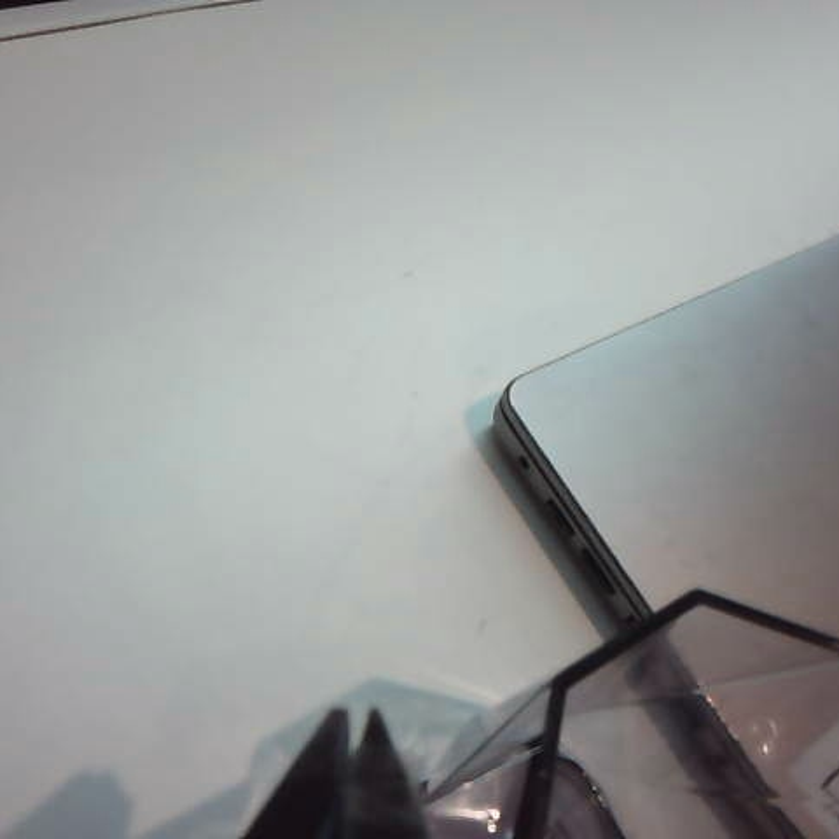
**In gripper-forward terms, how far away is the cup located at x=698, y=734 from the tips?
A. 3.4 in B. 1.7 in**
A. 3.4 in

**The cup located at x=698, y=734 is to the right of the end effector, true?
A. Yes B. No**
A. Yes

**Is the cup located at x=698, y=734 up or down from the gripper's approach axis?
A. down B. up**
A. down

